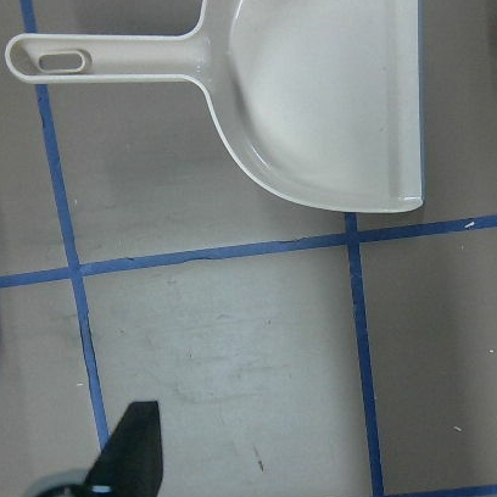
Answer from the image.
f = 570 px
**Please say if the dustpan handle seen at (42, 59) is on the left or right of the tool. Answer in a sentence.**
I'd say left.

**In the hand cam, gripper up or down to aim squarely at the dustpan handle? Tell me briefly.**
Up in the wrist-cam view.

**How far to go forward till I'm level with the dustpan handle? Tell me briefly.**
0.257m in the pointing direction.

